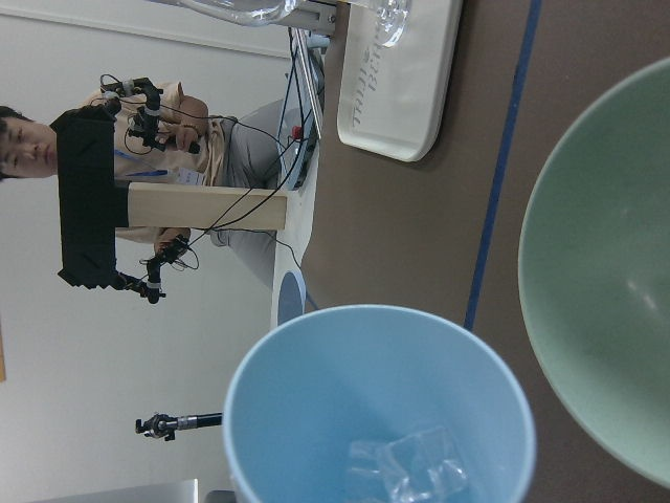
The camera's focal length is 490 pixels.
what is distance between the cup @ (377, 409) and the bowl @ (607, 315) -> The distance from the cup @ (377, 409) to the bowl @ (607, 315) is 106 millimetres.
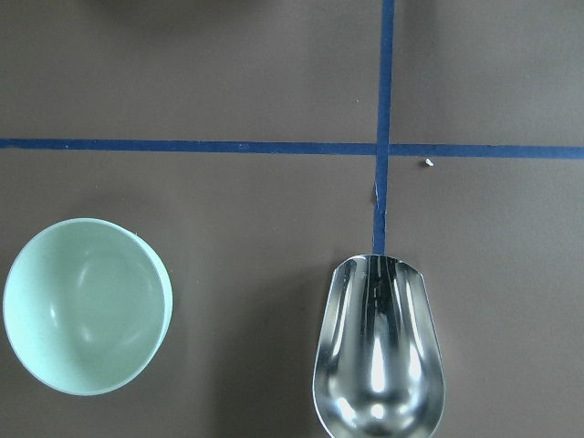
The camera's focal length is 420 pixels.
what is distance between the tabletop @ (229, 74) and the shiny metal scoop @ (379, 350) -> The distance from the tabletop @ (229, 74) to the shiny metal scoop @ (379, 350) is 265 millimetres.
